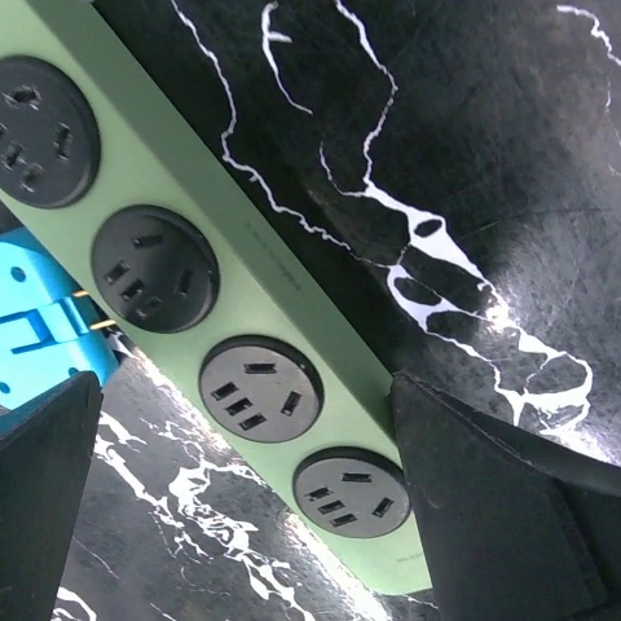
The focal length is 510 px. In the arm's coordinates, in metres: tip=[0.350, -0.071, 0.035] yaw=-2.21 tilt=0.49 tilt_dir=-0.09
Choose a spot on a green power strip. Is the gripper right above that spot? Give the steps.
Green power strip: pixel (157, 162)
Spot straight below the gripper: (243, 381)
Gap right in the image ≈ -0.018 m
Gap up in the image ≈ 0.063 m
Image right, in the arm's axes = (cos(yaw), sin(yaw)) = (cos(-2.21), sin(-2.21)) = (-0.597, -0.803)
Image up, in the arm's axes = (-sin(yaw), cos(yaw)) = (0.803, -0.597)
Move = gap right × image right + gap up × image up = -0.018 × (-0.597, -0.803) + 0.063 × (0.803, -0.597) = (0.061, -0.023) m
Goal = tip + move = (0.350, -0.071) + (0.061, -0.023) = (0.411, -0.094) m
Length of the move = √(0.061² + (-0.023)²) = 0.065 m
Lined up (within 0.02 m)? 0.065 ≥ 0.02, so no
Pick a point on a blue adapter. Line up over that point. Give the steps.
Blue adapter: pixel (1, 298)
Spot straight below the gripper: (243, 381)
Gap right in the image ≈ -0.087 m
Gap up in the image ≈ 0.014 m
Image right, in the arm's axes = (cos(yaw), sin(yaw)) = (cos(-2.21), sin(-2.21)) = (-0.597, -0.803)
Image up, in the arm's axes = (-sin(yaw), cos(yaw)) = (0.803, -0.597)
Move = gap right × image right + gap up × image up = -0.087 × (-0.597, -0.803) + 0.014 × (0.803, -0.597) = (0.063, 0.062) m
Goal = tip + move = (0.350, -0.071) + (0.063, 0.062) = (0.413, -0.009) m
Length of the move = √(0.063² + 0.062²) = 0.088 m
Lined up to begin with (within 0.02 m)? 0.088 ≥ 0.02, so no
